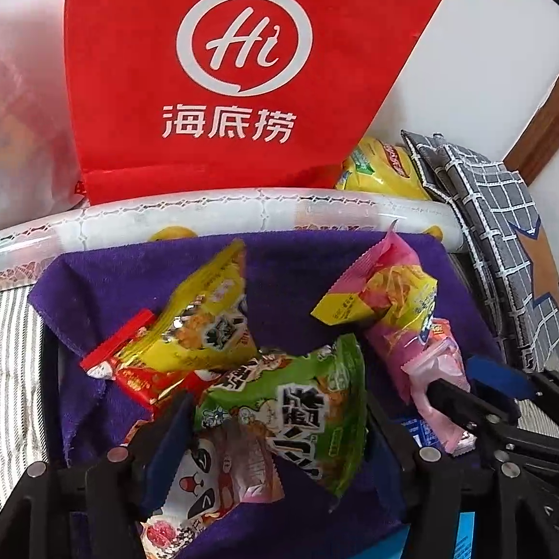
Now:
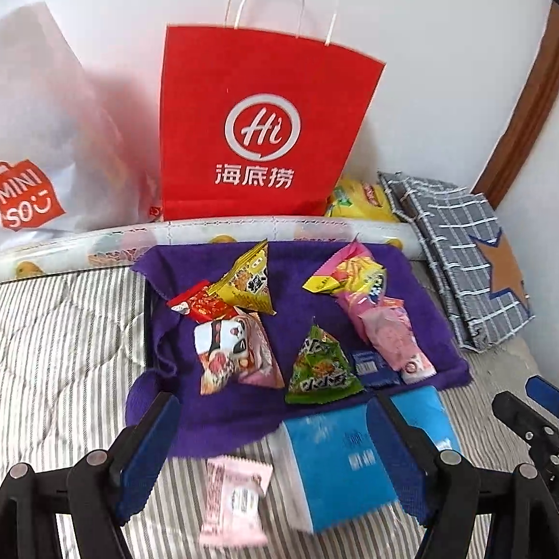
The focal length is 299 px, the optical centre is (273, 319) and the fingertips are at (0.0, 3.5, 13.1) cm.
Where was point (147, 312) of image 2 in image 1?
[52, 379]
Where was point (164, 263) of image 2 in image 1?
[78, 282]
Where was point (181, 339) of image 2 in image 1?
[110, 422]
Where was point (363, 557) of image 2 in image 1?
out of view
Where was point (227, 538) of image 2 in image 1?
out of view
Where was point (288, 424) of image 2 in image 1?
out of view
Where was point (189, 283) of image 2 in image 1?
[119, 318]
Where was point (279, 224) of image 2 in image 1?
[271, 203]
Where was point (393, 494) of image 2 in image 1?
out of view
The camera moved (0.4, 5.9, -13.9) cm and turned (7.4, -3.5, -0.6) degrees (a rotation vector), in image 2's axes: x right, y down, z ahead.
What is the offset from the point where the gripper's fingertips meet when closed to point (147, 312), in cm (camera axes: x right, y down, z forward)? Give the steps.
Same point in image 1: (52, 379)
Lens distortion: too large to triangulate
Depth ≈ 26.3 cm
Right of the camera ≈ -11.9 cm
Down from the camera ≈ -0.7 cm
Offset = (right, down, depth) - fingertips = (-11.9, -0.7, 26.3) - (0.0, 3.5, 13.1) = (-11.9, -4.2, 13.2) cm
Would closing now pinch that exact spot? no
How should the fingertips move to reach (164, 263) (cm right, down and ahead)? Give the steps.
Same point in image 1: (78, 282)
Lens distortion: too large to triangulate
Depth ≈ 30.8 cm
Right of the camera ≈ -12.0 cm
Down from the camera ≈ -6.2 cm
Offset = (right, down, depth) - fingertips = (-12.0, -6.2, 30.8) - (0.0, 3.5, 13.1) = (-12.0, -9.7, 17.7) cm
Would closing now pinch that exact spot? no
